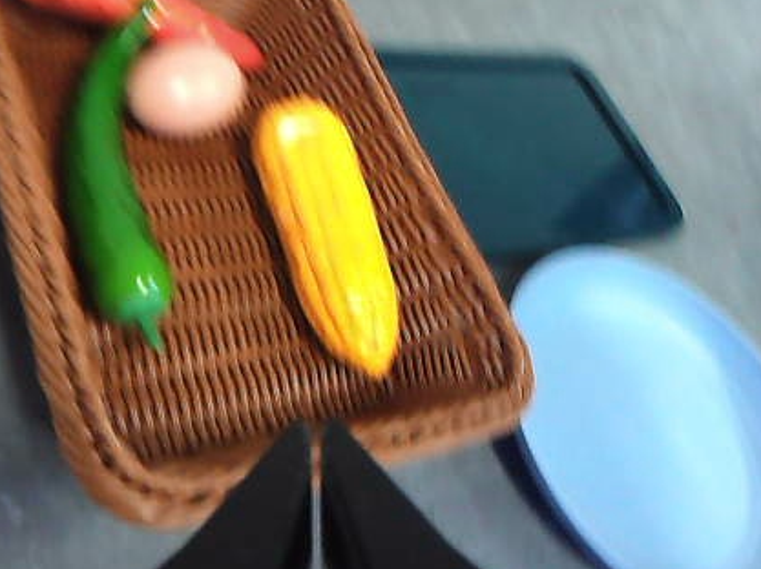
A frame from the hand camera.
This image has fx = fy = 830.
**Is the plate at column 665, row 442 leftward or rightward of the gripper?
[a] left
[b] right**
[b] right

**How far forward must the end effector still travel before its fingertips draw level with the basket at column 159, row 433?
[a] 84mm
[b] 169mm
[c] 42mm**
[b] 169mm

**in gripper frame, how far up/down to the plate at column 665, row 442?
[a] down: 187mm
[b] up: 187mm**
[a] down: 187mm

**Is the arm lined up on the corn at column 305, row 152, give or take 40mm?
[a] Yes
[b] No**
[a] Yes

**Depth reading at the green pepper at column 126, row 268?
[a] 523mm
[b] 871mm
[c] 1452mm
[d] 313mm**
[d] 313mm

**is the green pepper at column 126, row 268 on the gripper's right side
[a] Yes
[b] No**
[b] No

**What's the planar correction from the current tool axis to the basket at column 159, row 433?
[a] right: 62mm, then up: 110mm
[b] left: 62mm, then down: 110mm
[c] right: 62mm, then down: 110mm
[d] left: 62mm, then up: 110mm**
[b] left: 62mm, then down: 110mm

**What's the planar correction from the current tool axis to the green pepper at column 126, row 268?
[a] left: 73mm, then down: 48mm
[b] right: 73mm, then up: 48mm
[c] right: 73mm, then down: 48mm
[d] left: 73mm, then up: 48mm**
[a] left: 73mm, then down: 48mm

